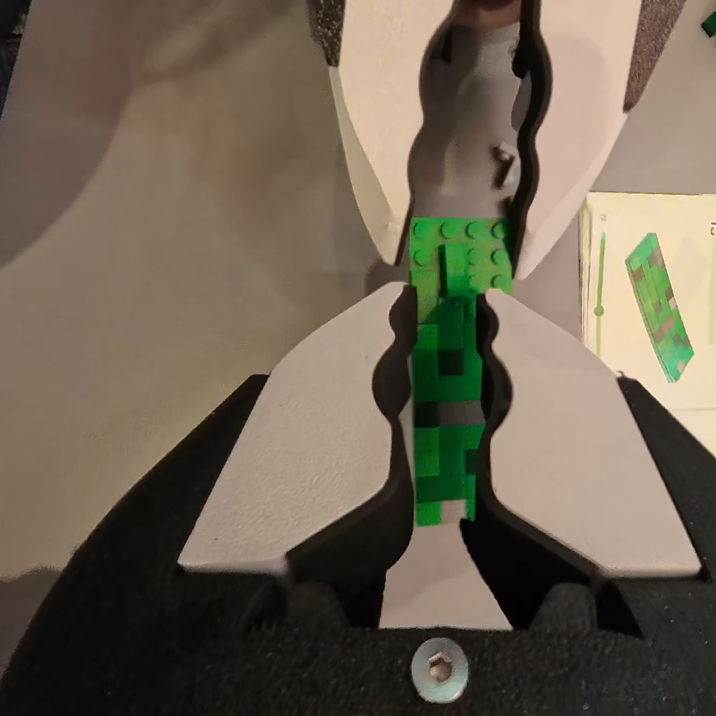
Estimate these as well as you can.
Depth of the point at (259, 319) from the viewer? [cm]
Estimated at 21.2 cm.

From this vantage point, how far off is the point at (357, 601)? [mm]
It's roughly 221 mm from the lens.

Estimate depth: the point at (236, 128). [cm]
It's roughly 20.5 cm from the lens.

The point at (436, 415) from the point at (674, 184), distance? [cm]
About 16.5 cm apart.

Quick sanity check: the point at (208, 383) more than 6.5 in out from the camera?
yes

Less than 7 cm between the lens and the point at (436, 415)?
no

